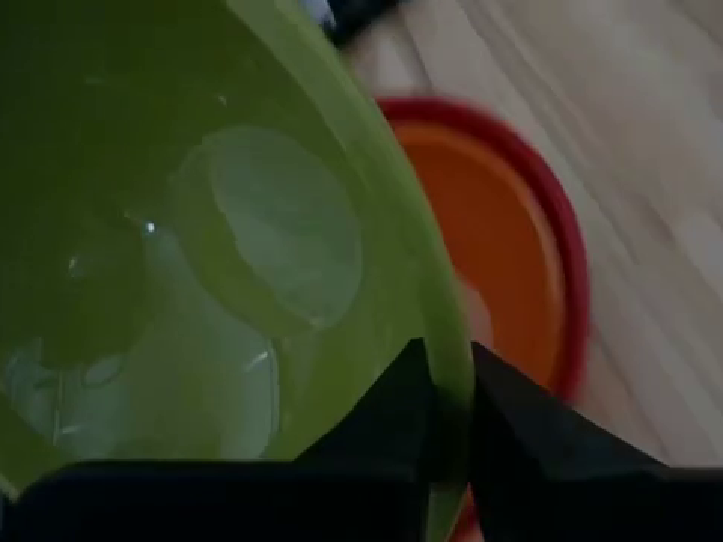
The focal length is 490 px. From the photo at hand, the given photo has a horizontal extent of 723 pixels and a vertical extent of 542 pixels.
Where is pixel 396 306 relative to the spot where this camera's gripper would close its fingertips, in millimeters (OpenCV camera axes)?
(-10, -10, 14)

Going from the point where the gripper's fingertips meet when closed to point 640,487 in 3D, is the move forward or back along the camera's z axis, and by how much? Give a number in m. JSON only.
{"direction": "back", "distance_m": 0.069}

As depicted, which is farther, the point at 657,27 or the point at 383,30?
the point at 383,30

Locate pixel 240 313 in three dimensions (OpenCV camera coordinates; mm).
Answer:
(-39, 14, 161)

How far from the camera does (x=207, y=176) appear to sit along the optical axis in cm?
14.8

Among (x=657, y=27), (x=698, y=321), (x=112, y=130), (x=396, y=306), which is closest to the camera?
(x=396, y=306)

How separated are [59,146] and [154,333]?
6.4cm

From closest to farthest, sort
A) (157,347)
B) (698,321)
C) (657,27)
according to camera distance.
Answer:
(157,347) < (698,321) < (657,27)

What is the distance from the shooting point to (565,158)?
325 mm

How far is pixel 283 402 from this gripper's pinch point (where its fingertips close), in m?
0.07

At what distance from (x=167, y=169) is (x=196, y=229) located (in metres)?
0.02

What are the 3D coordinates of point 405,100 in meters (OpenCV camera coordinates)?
(0.025, -0.096, 0.274)

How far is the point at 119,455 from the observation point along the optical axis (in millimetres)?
164

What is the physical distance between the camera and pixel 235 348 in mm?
163

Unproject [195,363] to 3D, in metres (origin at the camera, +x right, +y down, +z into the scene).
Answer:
(-0.055, 0.031, 0.166)

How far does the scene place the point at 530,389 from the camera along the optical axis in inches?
3.03

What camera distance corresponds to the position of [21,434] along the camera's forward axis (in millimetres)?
163

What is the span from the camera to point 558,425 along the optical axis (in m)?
0.07

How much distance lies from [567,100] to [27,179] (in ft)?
1.05

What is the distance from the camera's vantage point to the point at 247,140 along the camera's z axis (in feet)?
0.45

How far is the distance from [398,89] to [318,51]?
1.276 ft

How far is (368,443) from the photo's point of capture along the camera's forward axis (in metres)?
0.06

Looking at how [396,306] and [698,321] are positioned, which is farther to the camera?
[698,321]

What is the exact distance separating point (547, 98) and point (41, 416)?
13.65 inches

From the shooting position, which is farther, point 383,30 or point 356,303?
point 383,30

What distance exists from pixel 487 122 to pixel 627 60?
153 mm

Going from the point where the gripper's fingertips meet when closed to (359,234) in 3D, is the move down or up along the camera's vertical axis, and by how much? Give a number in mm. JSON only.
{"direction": "up", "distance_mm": 29}
